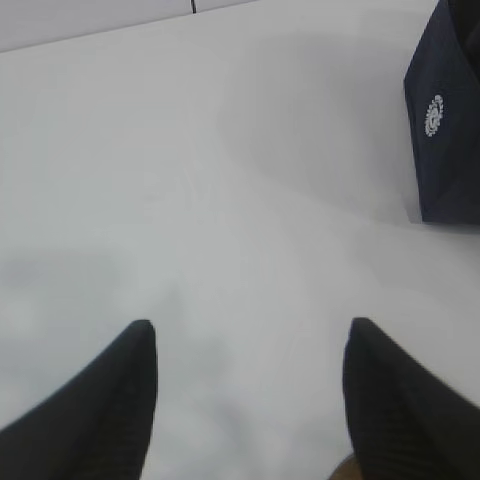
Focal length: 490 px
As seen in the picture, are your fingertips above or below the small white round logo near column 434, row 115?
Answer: below
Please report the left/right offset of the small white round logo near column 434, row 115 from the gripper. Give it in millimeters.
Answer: right 166 mm
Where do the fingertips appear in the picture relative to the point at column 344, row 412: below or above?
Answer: above
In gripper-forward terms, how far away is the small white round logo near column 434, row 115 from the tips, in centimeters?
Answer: approximately 33.8 cm
